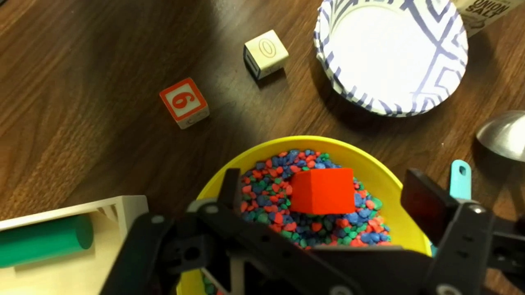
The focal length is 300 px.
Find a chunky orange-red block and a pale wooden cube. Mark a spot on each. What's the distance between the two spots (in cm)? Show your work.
Chunky orange-red block: at (323, 185), depth ≈ 19.3 cm
Pale wooden cube: at (265, 53), depth ≈ 27.0 cm
Difference in the image plane ≈ 11.5 cm
Depth difference = 27.0 - 19.3 = 7.7 cm
Straight-line distance = √(difference in the image plane² + depth difference²) = √(11.5² + 7.7²) = 13.8 cm
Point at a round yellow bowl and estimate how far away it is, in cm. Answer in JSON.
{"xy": [380, 180], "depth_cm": 22.8}
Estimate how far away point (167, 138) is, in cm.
27.8
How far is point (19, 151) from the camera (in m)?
0.26
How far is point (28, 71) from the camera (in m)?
0.27
